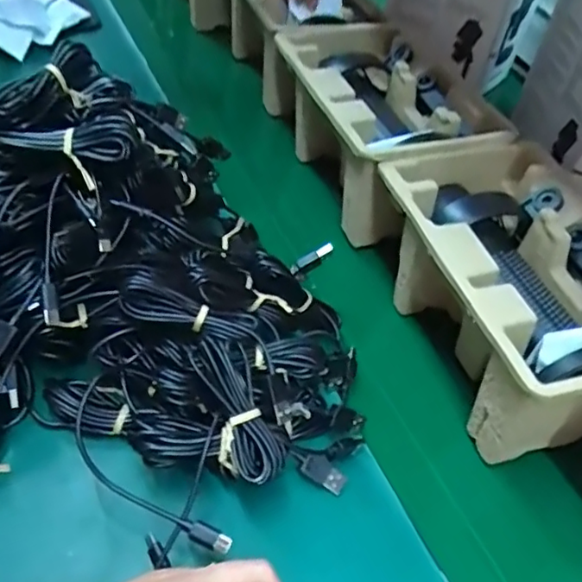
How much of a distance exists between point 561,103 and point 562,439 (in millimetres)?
355

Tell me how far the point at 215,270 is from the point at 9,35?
1.749 ft

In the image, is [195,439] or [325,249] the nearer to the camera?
[195,439]

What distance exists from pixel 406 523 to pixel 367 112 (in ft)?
1.043

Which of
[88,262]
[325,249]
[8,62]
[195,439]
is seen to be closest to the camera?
[195,439]

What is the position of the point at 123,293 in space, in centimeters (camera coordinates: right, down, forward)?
(-10.3, 0.1, 36.2)

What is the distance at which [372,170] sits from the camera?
465 millimetres

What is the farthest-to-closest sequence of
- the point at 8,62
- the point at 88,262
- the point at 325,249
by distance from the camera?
the point at 8,62, the point at 325,249, the point at 88,262

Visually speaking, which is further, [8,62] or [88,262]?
[8,62]

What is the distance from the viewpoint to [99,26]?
79.0 cm

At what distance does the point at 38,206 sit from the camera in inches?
14.42

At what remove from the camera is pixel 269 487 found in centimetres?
36.5

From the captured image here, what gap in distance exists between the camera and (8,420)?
0.373m

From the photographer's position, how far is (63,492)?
0.356 metres

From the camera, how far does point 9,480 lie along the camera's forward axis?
0.355 metres

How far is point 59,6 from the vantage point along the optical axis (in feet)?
2.527

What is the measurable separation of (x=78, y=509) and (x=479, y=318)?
0.265 metres

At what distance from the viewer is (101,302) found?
14.62 inches

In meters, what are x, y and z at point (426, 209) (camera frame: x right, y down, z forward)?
(0.101, -0.061, 0.441)

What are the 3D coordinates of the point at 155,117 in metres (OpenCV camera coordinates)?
(-0.102, -0.132, 0.446)

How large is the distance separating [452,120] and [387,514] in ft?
1.059

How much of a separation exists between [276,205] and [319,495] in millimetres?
373

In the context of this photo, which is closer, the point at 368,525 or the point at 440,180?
the point at 368,525
